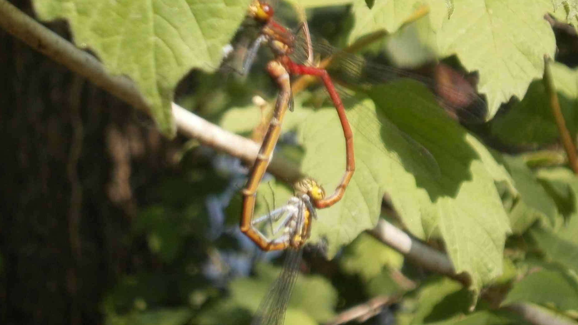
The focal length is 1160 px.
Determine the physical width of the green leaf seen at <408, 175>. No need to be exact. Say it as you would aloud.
three centimetres
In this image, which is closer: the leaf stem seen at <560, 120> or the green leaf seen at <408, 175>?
the green leaf
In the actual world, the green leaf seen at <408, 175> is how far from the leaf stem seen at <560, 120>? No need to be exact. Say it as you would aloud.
five centimetres
